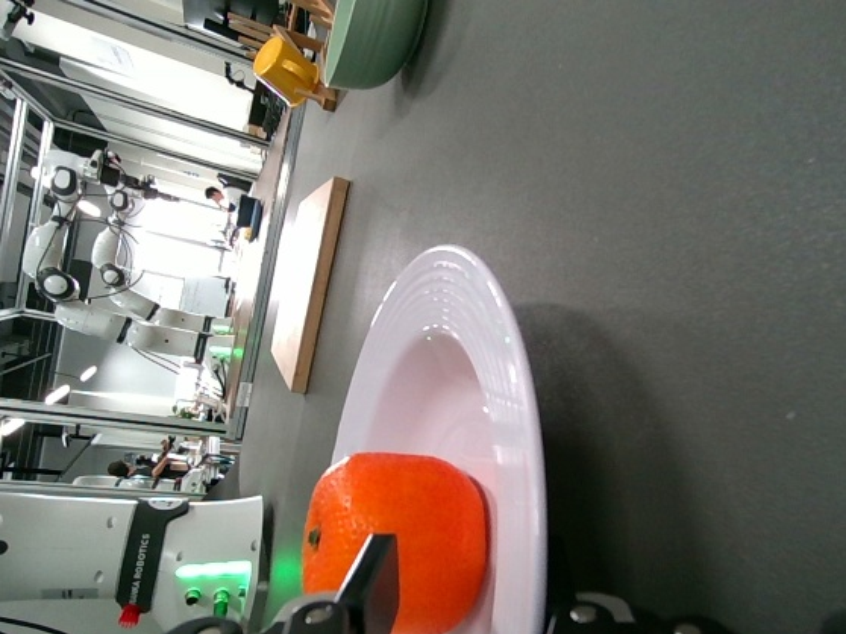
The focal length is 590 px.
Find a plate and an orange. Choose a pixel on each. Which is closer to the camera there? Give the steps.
Plate: pixel (443, 390), depth ≈ 24.8 cm
Orange: pixel (419, 499), depth ≈ 19.2 cm
Comparison: 19.2 < 24.8
Closer: orange
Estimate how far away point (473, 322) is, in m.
0.183
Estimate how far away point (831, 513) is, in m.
0.107
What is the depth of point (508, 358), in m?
0.144
